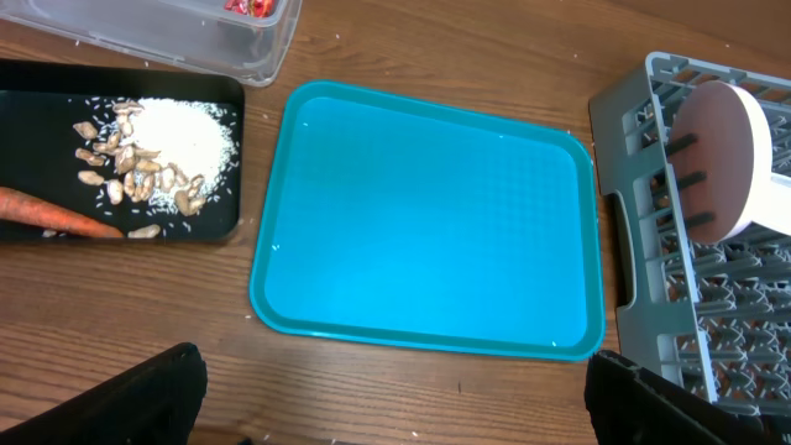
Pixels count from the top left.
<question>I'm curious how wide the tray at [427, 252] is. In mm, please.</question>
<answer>Best guess: 413 millimeters.</answer>
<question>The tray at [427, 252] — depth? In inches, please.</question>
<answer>18.6 inches.</answer>
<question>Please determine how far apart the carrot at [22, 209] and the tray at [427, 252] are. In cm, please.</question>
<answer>Best guess: 39.8 centimeters.</answer>
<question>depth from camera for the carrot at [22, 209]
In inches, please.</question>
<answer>It's roughly 14.4 inches from the lens.</answer>
